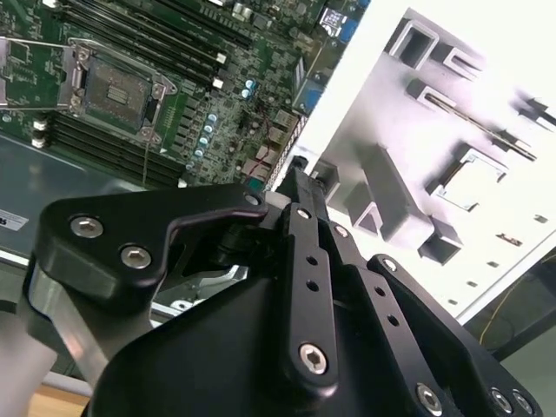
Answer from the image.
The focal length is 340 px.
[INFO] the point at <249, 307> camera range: 78 millimetres
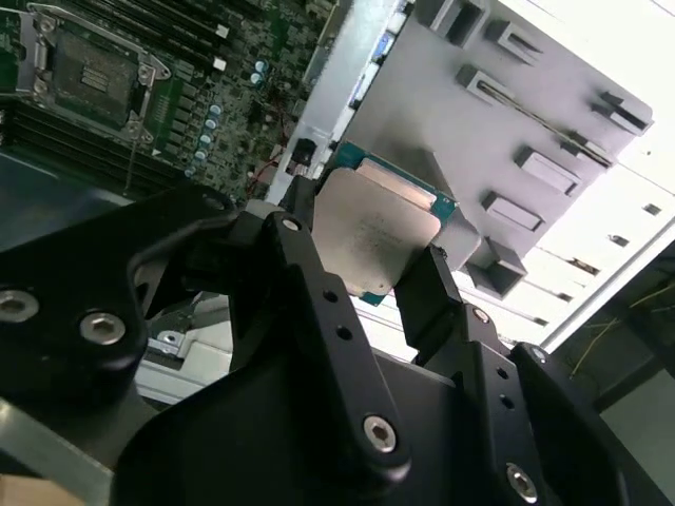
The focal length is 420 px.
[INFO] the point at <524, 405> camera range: 87 millimetres
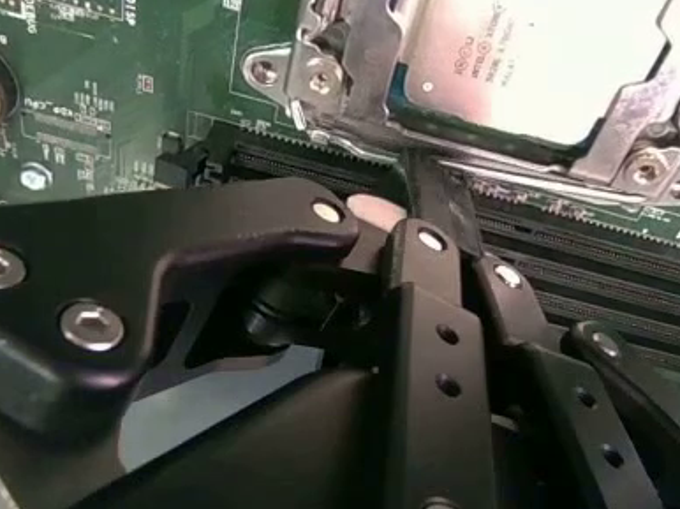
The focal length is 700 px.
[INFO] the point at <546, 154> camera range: 145 millimetres
